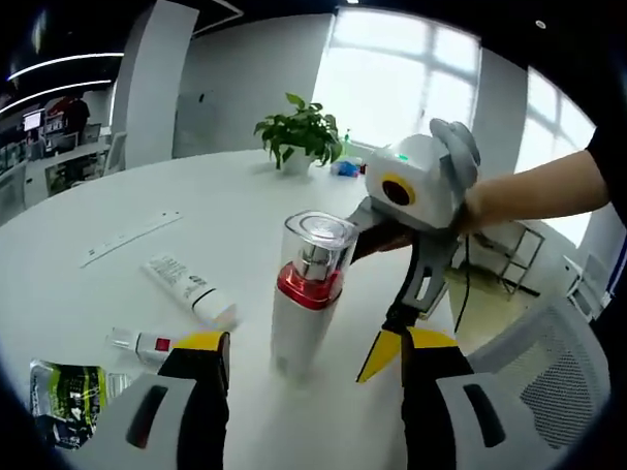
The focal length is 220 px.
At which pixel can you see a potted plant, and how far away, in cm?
(307, 135), 82.7 cm

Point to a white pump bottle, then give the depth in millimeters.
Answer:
(307, 295), 129 millimeters

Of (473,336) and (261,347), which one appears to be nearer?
(261,347)

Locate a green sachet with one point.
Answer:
[69, 389]

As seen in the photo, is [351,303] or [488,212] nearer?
[488,212]

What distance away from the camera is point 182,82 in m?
2.57

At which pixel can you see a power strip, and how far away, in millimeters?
(130, 238), 318 millimeters

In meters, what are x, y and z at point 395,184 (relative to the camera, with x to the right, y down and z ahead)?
(0.054, -0.034, 0.136)

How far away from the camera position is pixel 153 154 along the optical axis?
86.55 inches

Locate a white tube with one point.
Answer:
(190,289)

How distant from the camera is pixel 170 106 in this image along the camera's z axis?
6.906 feet

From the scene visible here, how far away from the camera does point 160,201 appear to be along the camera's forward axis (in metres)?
0.47

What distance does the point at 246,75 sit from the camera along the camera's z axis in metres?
2.28

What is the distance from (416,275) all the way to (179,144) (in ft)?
13.30

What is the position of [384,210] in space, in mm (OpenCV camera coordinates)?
(59, -21, 176)

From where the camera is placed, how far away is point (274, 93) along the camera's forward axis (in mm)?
2279

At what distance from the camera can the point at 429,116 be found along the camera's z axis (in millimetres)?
1858

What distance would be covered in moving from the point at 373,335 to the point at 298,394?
130 mm

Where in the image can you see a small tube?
[140, 343]

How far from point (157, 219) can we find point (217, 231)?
0.514ft

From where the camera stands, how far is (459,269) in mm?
2078

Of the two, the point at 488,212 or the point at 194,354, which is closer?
the point at 194,354

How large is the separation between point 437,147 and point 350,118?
242.6cm
